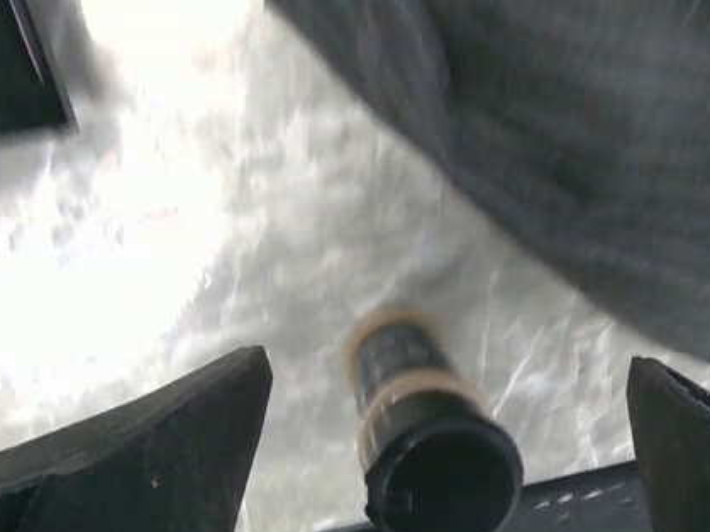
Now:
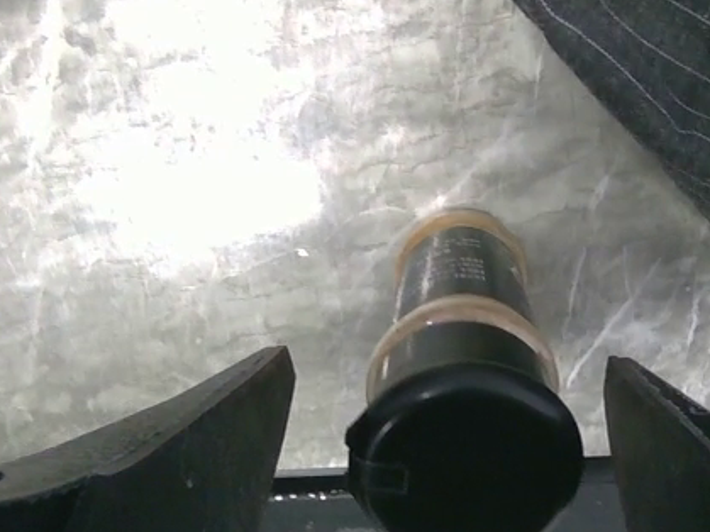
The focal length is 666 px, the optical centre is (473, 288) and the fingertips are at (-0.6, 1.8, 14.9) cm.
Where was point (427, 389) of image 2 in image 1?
[412, 439]
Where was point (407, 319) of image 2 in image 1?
[378, 397]
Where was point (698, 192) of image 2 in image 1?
[568, 271]
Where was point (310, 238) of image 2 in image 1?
[271, 343]
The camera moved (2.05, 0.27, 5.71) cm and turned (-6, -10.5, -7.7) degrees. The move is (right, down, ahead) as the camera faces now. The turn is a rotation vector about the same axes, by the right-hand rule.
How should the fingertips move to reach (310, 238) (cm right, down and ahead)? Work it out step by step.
Match in image 1: (271, 343)
Lens distortion: small
Corrected for the turn = (271, 343) rotated by (6, 10.5, 7.7) degrees = (398, 254)
Parallax in x = 398 - 310 = 88 px
Pixels from centre = 398 - 473 = -75 px
Depth = (focal length · move right - pixels from centre · move ahead) / parallax = (666 · 2.05 - (-75) · 5.71) / 88 = (1365.3 - (-428.25)) / 88 = 1793.55 / 88 = 20.4 cm
Right of the camera = (x - centre x) · depth / focal length = (310 - 473) · 20.4 / 666 = -5.0 cm
Down from the camera = (y - centre y) · depth / focal length = (238 - 288) · 20.4 / 666 = -1.5 cm
Offset = (right, down, depth) - fingertips = (-5.0, -1.5, 20.4) - (-0.6, 1.8, 14.9) = (-4.4, -3.3, 5.5) cm
Between the fingers? no
